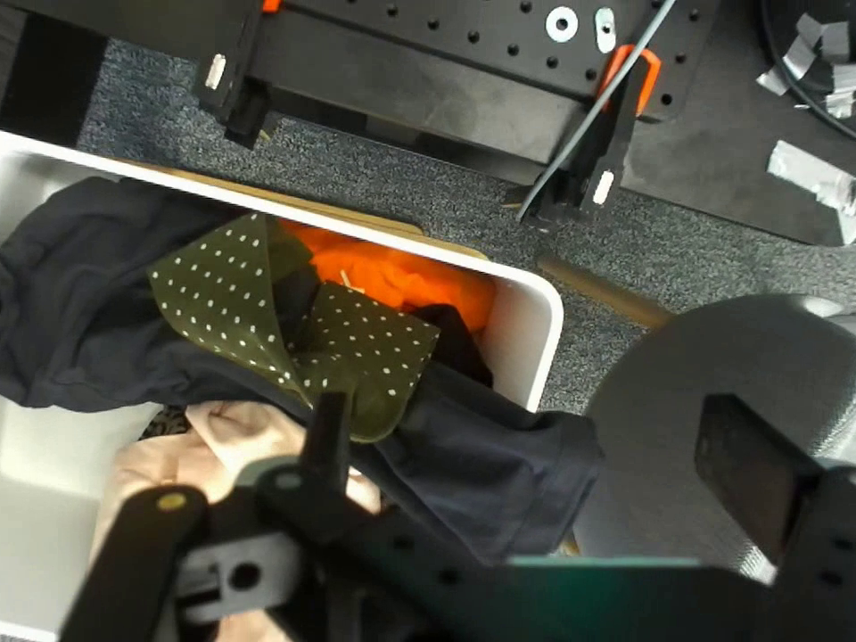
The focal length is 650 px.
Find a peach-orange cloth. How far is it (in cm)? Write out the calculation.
Position in the image: (410, 282)
Opposite edges: (312, 253), (491, 307)
Size in pixels = √((491 - 312)² + (307 - 253)²) = 187 px
Actual size ≈ 14.0 cm
Distance from the camera = focal length × actual size / size in pixels = 650 × 14.0 / 187 = 48.7 cm
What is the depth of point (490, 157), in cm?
46.1
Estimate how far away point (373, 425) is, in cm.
38.5
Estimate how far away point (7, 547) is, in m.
0.475
